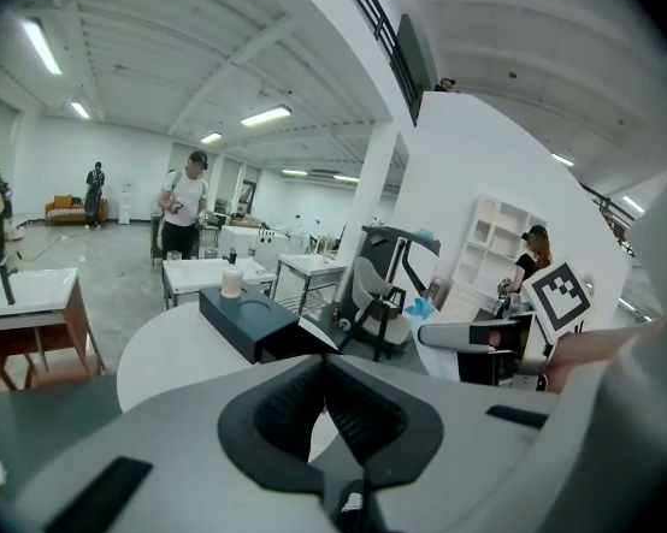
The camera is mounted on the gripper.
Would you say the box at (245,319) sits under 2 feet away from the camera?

yes

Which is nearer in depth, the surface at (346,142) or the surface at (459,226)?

the surface at (459,226)

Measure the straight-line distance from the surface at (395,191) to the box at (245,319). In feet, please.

approximately 20.3 feet

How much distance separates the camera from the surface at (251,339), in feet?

approximately 1.1 feet

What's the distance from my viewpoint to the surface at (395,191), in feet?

approximately 18.3 feet

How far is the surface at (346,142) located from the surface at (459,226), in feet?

approximately 9.6 feet

